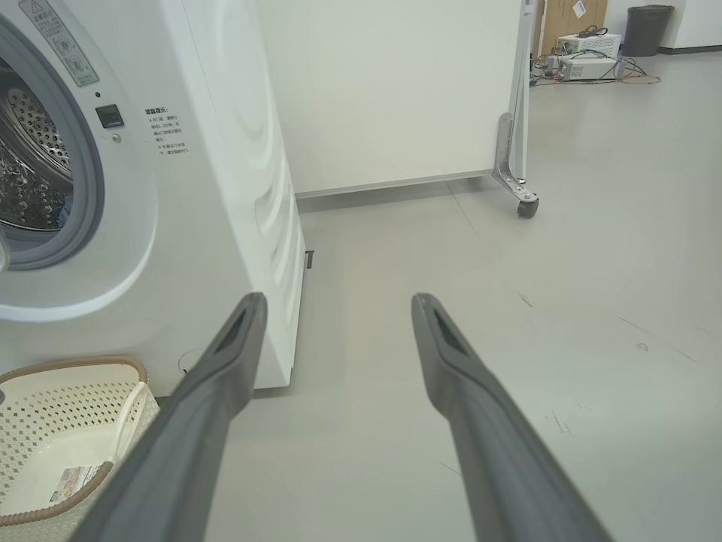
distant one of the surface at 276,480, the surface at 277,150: The surface at 277,150.
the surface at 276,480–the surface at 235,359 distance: 519 mm.
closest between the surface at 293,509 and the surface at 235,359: The surface at 235,359.
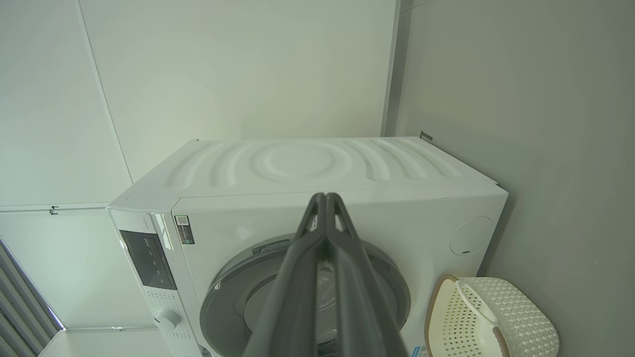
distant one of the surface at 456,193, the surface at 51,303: The surface at 51,303.
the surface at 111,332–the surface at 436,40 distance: 1985 mm.
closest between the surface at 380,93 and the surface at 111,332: The surface at 380,93.
